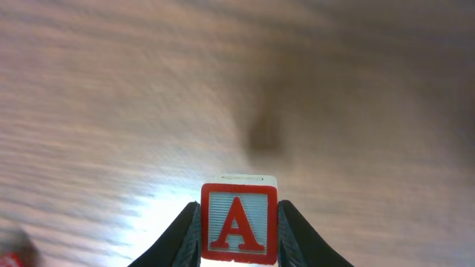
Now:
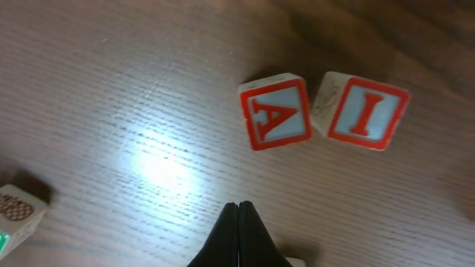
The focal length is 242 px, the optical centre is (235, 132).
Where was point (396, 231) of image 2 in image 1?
out of view
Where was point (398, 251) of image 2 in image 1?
out of view
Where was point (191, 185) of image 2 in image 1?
out of view
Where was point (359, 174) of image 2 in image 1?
out of view
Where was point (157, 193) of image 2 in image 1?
out of view
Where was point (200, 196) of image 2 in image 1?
out of view
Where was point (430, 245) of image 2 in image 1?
out of view
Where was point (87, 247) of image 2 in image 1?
out of view
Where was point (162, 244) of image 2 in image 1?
out of view
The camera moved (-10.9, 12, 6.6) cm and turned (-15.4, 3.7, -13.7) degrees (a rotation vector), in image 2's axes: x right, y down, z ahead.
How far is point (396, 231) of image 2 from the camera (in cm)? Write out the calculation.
In image 1: out of view, so can't triangulate
Depth by eye ≈ 16.3 cm
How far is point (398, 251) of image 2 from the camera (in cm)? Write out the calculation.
In image 1: out of view, so can't triangulate
Depth by eye ≈ 16.8 cm
